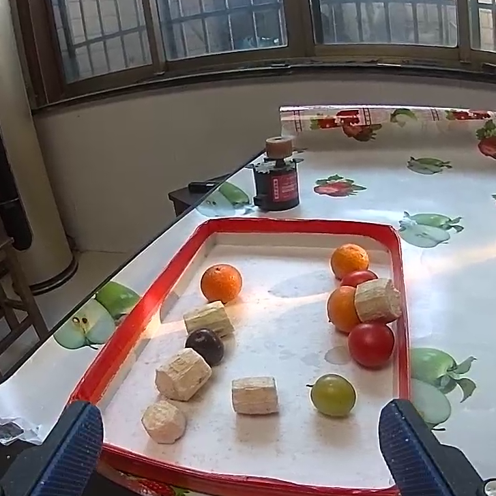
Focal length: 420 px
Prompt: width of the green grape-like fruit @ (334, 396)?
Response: About 2.8cm

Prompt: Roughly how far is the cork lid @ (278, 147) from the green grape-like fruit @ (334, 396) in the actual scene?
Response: About 35.7cm

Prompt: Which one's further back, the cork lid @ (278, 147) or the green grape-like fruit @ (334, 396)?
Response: The cork lid

